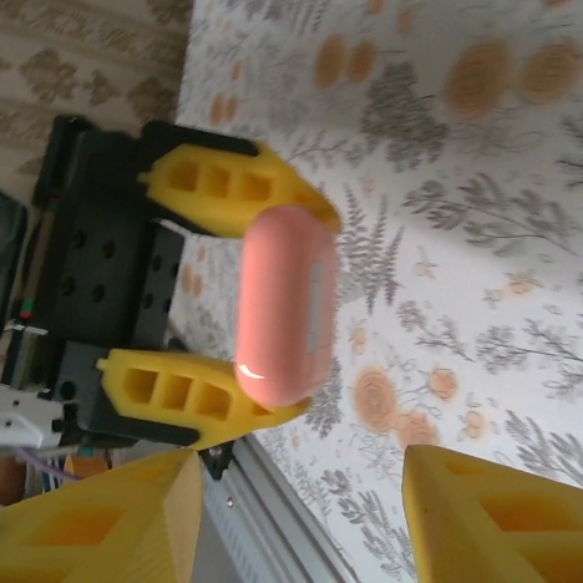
Prompt: What's the left-right, up-down, front-back correction to get the jaws on the pink case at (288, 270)? [cm]
Response: left by 0.3 centimetres; up by 1.9 centimetres; forward by 5.2 centimetres

